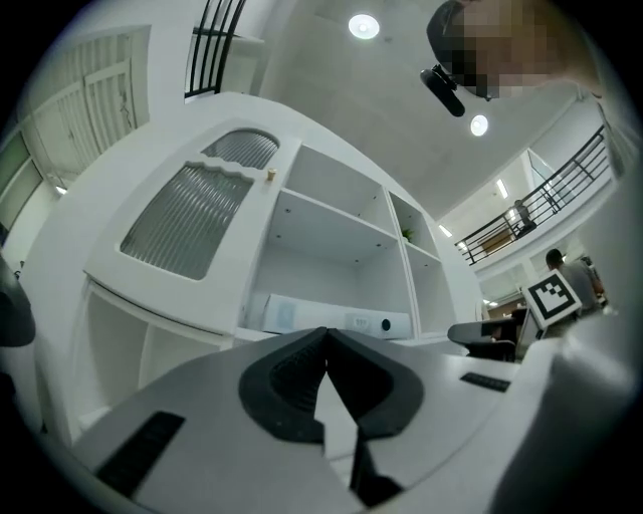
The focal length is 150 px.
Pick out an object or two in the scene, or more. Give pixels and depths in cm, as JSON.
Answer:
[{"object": "flat white box", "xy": [332, 319], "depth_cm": 24.2}]

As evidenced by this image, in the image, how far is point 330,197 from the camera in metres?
0.682

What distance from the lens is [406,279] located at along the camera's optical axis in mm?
387

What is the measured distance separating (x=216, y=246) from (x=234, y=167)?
20.2 cm

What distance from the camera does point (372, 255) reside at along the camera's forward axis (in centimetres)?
54.2

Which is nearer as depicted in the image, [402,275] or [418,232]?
[402,275]

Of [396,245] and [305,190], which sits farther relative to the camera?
[305,190]

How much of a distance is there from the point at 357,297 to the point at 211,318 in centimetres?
49.8

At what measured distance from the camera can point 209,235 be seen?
0.215 m

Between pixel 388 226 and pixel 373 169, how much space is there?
47.39 inches

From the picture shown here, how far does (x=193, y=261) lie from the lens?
18.7 cm

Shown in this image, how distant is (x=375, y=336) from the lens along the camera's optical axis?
0.262 meters

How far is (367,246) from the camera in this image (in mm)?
498

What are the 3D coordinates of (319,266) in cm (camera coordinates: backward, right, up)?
(-56.1, -1.0, -4.0)

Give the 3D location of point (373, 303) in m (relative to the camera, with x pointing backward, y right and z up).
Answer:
(-0.483, 0.170, -0.161)

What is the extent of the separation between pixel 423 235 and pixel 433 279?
8.95 inches

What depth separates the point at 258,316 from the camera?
399mm

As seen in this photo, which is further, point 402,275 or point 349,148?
point 349,148
